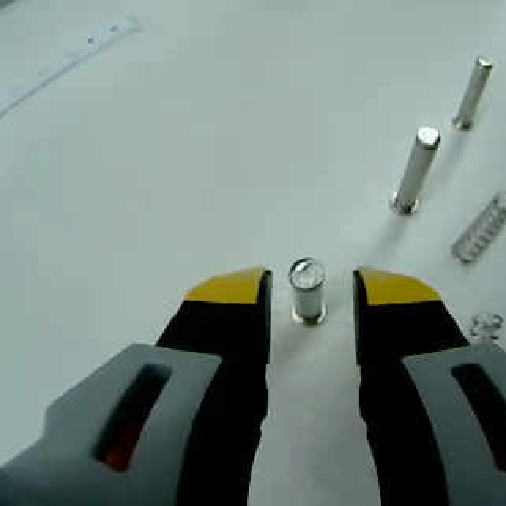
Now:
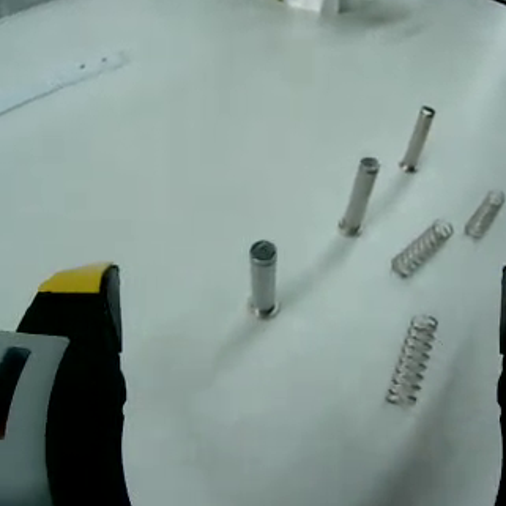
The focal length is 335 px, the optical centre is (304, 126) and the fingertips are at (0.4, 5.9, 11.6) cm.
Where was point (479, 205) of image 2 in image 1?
out of view
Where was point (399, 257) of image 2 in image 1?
[460, 241]
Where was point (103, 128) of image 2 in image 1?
[119, 106]
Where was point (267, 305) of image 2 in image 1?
[312, 311]
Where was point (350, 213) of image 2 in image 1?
[405, 191]
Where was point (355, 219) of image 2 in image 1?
[410, 197]
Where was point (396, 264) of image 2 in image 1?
[457, 249]
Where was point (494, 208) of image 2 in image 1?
out of view
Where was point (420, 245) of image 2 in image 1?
[482, 224]
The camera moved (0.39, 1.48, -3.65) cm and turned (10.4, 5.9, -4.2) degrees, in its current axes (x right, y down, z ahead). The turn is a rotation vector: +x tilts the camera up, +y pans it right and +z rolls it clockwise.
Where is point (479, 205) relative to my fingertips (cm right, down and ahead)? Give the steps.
Match in image 1: out of view, so can't triangulate
Estimated depth ≈ 23.2 cm
Right of the camera ≈ 13.8 cm
Down from the camera ≈ 6.3 cm
From the fingertips = (right, down, depth) - fingertips = (13.8, 6.3, 23.2) - (0.4, 5.9, 11.6) = (13.4, 0.4, 11.6) cm
Between the fingers? no
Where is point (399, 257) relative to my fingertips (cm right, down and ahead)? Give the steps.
Match in image 1: (460, 241)
Lens distortion: large, but it mostly cancels out here
Corrected for the turn = (460, 241) rotated by (-10.4, -5.9, 4.2) degrees = (420, 318)
Disparity in y = 318 - 257 = 61 px
Pixels from centre = 318 - 126 = 192 px
Depth = (focal length × move down - pixels from centre × move ahead) / disparity = (335 × 1.48 - 192 × (-3.65)) / 61 = (495.8 - (-700.8)) / 61 = 1196.6 / 61 = 19.6 cm
Right of the camera ≈ 6.1 cm
Down from the camera ≈ 8.5 cm
From the fingertips = (right, down, depth) - fingertips = (6.1, 8.5, 19.6) - (0.4, 5.9, 11.6) = (5.7, 2.6, 8.0) cm
Between the fingers? no
